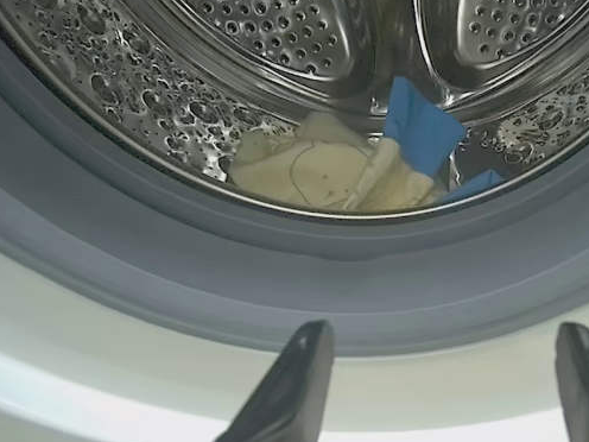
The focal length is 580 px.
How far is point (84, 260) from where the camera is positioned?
0.802 ft

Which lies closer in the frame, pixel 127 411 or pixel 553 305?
pixel 553 305

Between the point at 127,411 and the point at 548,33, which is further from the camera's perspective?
the point at 548,33

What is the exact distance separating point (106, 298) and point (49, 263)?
0.024 metres

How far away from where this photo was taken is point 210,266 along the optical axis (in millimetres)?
262

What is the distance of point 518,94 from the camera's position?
0.515 metres

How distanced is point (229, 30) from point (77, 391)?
1.170 ft

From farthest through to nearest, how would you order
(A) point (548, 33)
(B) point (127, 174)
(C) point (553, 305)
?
1. (A) point (548, 33)
2. (B) point (127, 174)
3. (C) point (553, 305)

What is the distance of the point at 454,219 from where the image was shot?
26.7 centimetres

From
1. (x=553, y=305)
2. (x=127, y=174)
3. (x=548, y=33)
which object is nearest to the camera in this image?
(x=553, y=305)

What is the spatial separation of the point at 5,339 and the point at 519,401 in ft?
0.760

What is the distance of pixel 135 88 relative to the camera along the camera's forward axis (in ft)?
1.557

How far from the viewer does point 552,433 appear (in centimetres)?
26.1

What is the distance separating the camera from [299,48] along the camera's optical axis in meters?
0.548

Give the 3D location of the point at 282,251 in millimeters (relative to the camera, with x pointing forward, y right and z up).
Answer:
(278, -4, -14)

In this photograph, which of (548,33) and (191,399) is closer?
(191,399)

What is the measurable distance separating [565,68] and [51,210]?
430 millimetres

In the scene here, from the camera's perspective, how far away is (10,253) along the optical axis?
0.245 metres

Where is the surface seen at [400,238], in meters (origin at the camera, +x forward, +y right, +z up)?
(0.270, 0.050, -0.008)

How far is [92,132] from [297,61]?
0.299m

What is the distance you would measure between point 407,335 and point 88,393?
0.153 m

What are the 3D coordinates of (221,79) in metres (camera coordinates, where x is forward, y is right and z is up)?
(0.541, -0.059, 0.123)

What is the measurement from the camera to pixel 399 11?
0.509m
